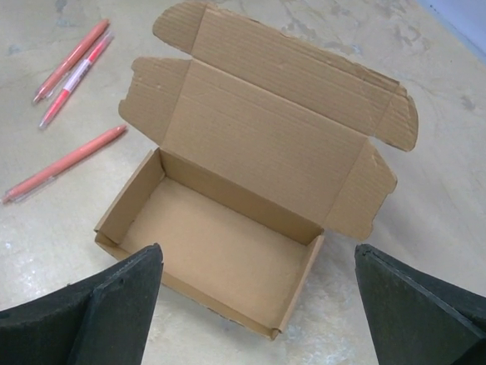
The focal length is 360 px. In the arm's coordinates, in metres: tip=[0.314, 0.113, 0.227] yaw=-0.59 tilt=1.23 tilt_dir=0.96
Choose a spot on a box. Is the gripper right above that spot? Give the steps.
Box: at (260, 112)
Spot straight below the gripper: (244, 320)
Error right in the picture ≈ 0.010 m
Error up in the picture ≈ 0.164 m
Picture right, in the arm's axes = (cos(yaw), sin(yaw)) = (cos(-0.59), sin(-0.59)) = (0.831, -0.556)
Picture up, in the arm's axes = (-sin(yaw), cos(yaw)) = (0.556, 0.831)
Move = error right × picture right + error up × picture up = 0.010 × (0.831, -0.556) + 0.164 × (0.556, 0.831) = (0.099, 0.131) m
Target = tip + move = (0.314, 0.113) + (0.099, 0.131) = (0.413, 0.244) m
Distance to move = √(0.099² + 0.131²) = 0.164 m
Lined up (within 0.02 m)? 0.164 ≥ 0.02, so no
